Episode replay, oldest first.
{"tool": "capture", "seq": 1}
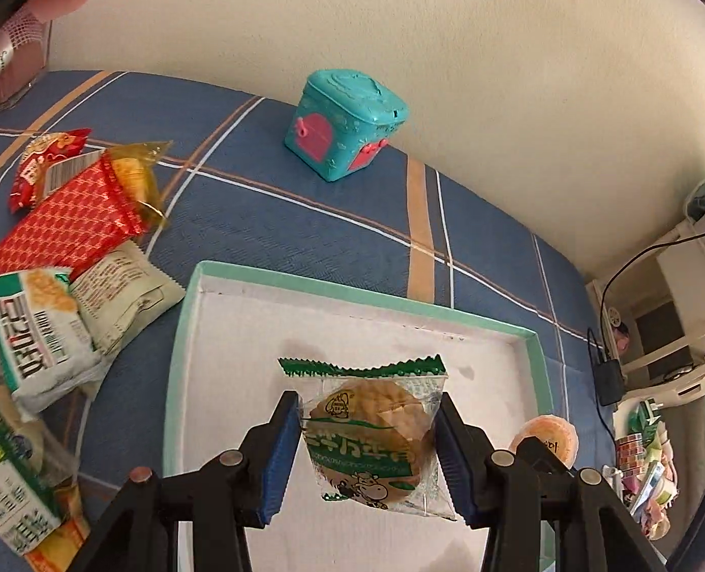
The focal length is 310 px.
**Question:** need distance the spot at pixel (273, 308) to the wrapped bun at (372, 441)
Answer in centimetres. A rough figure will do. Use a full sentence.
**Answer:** The distance of the spot at pixel (273, 308) from the wrapped bun at (372, 441) is about 12cm.

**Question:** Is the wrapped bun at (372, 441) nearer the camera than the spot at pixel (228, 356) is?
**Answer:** yes

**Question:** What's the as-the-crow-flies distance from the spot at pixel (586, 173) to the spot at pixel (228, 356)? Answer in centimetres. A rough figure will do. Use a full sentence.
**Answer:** The straight-line distance between the spot at pixel (586, 173) and the spot at pixel (228, 356) is 52cm.

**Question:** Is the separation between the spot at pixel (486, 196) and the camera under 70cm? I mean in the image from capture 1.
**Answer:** yes

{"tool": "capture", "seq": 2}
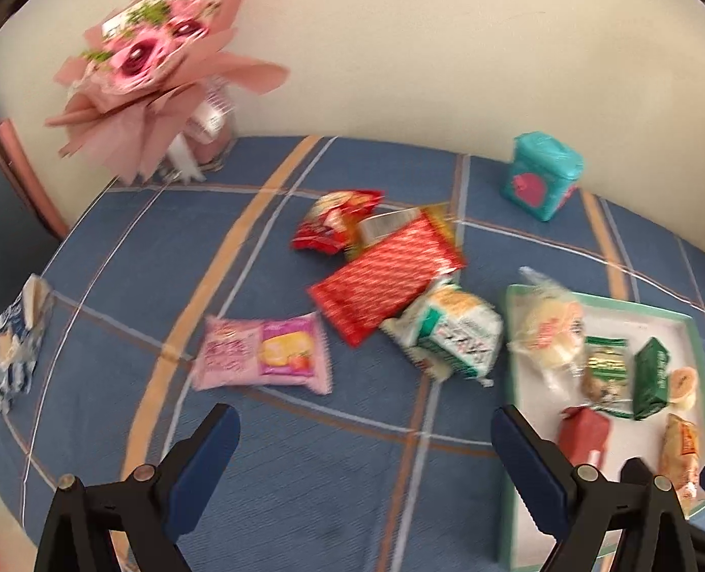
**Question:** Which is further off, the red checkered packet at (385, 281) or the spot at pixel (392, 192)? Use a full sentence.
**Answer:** Between the red checkered packet at (385, 281) and the spot at pixel (392, 192), the more distant from the lens is the spot at pixel (392, 192).

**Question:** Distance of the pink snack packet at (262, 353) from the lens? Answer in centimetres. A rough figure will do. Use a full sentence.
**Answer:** The pink snack packet at (262, 353) appears at a camera distance of 21cm.

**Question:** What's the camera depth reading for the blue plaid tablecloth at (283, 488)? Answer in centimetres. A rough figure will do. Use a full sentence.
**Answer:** Measured from the camera, the blue plaid tablecloth at (283, 488) is 18cm away.

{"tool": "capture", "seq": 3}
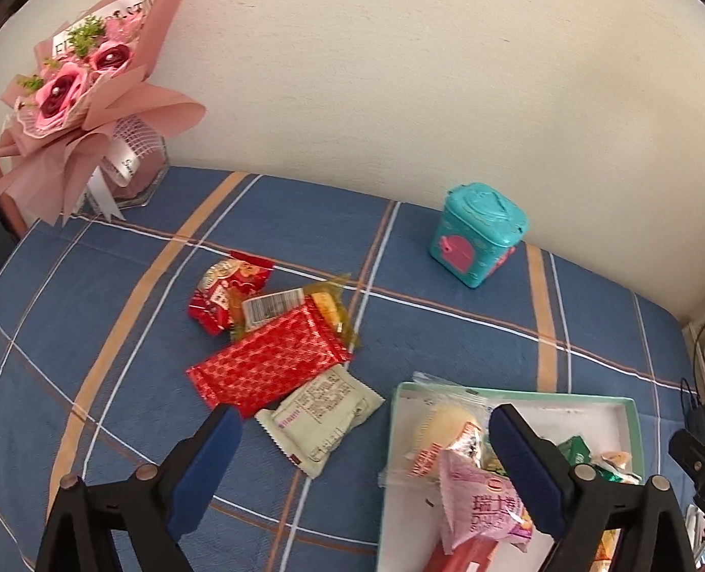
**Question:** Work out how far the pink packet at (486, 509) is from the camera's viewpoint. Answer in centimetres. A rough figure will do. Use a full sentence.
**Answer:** The pink packet at (486, 509) appears at a camera distance of 14cm.

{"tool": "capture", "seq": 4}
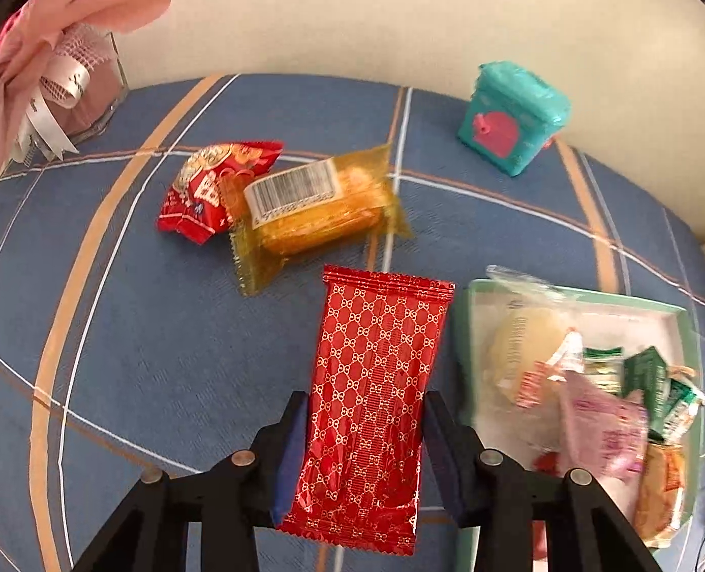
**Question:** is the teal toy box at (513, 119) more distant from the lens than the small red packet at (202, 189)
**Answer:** yes

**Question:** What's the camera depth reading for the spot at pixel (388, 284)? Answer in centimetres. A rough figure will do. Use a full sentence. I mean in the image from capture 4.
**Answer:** The spot at pixel (388, 284) appears at a camera distance of 12cm.

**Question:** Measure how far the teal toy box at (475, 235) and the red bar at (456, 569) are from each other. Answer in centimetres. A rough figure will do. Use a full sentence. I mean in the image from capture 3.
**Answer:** The straight-line distance between the teal toy box at (475, 235) and the red bar at (456, 569) is 29cm.

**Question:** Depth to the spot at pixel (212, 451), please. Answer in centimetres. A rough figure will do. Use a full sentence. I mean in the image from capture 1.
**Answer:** Relative to the camera, the spot at pixel (212, 451) sits at a depth of 13cm.

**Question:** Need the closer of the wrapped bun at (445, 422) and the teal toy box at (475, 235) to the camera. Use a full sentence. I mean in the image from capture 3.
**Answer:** Comparing the wrapped bun at (445, 422) with the teal toy box at (475, 235), the nearer to the camera is the wrapped bun.

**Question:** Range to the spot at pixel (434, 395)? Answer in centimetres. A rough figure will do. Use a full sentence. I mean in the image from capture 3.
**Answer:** The camera sees the spot at pixel (434, 395) at a depth of 20cm.

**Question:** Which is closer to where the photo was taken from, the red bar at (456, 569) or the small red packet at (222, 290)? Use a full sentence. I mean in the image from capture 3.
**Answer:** When the red bar at (456, 569) and the small red packet at (222, 290) are compared by distance to the camera, the closer is the red bar.

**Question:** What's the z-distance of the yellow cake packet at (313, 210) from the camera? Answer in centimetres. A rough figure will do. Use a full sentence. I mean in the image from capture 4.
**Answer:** The yellow cake packet at (313, 210) sits 16cm from the camera.

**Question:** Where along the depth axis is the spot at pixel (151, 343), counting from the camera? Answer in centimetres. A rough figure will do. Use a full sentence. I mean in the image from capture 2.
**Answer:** The range from the camera to the spot at pixel (151, 343) is 26cm.

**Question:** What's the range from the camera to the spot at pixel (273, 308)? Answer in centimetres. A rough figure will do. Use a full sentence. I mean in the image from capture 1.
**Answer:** In camera coordinates, the spot at pixel (273, 308) has a depth of 19cm.

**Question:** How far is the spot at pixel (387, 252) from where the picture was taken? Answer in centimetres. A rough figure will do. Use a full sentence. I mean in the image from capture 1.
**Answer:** Relative to the camera, the spot at pixel (387, 252) sits at a depth of 25cm.

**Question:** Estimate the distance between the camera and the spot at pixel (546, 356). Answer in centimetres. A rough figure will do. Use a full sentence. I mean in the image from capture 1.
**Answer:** Along the camera's viewing axis, the spot at pixel (546, 356) is 30cm out.

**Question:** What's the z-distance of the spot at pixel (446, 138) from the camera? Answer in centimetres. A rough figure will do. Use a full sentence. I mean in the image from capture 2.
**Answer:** The spot at pixel (446, 138) lies at roughly 43cm from the camera.

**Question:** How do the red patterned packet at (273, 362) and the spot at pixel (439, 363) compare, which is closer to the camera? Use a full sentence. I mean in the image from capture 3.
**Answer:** Of the red patterned packet at (273, 362) and the spot at pixel (439, 363), the shallower in depth is the red patterned packet at (273, 362).

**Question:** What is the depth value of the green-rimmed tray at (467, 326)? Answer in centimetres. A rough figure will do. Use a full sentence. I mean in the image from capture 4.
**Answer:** The camera's distance to the green-rimmed tray at (467, 326) comes out to 16cm.

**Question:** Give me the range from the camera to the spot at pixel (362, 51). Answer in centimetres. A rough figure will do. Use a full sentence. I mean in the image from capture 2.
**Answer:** From where the picture was taken, the spot at pixel (362, 51) is about 36cm away.

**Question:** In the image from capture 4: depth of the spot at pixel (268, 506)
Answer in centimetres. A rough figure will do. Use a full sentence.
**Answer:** Looking through the camera, the spot at pixel (268, 506) is about 6cm away.

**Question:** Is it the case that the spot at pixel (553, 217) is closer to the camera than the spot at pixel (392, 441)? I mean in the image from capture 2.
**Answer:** no

